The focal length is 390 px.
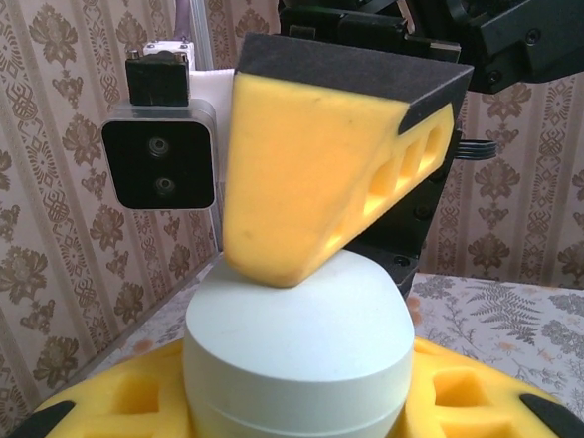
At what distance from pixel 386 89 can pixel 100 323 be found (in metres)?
0.63

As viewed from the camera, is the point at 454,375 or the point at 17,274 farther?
the point at 17,274

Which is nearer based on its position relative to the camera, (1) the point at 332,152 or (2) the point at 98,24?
(1) the point at 332,152

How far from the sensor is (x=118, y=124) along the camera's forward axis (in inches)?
5.57

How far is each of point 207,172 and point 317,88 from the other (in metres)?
0.09

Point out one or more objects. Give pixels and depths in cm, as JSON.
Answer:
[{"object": "pale mint charging case", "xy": [294, 331], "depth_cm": 5.9}]

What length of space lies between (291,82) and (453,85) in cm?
3.7

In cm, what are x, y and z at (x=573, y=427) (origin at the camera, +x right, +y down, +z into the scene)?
(4.1, 3.0, 5.7)

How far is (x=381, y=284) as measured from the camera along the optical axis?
7.4 centimetres

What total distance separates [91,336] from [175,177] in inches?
20.77

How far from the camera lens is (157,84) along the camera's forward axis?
141 millimetres

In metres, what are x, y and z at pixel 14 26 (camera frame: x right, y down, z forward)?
(-0.325, -0.225, 0.442)

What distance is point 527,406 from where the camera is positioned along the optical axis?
0.201 ft

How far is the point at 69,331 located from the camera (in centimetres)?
53.9

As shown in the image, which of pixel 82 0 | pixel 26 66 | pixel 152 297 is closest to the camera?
pixel 26 66

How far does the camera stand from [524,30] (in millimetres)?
160

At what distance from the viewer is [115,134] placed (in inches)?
5.65

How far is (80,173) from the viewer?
21.22 inches
